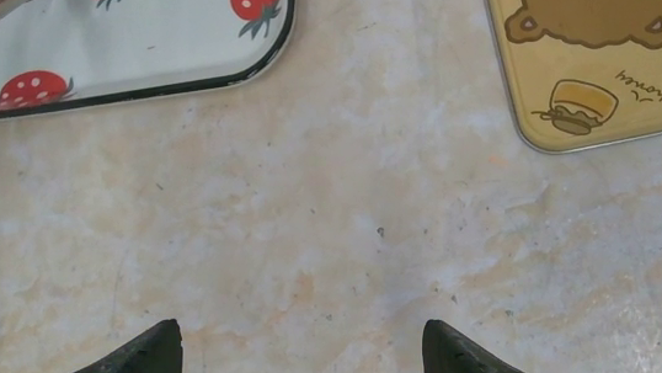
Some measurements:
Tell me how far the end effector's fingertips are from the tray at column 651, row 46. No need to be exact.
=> 10 inches.
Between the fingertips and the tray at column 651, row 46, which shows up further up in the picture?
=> The tray at column 651, row 46.
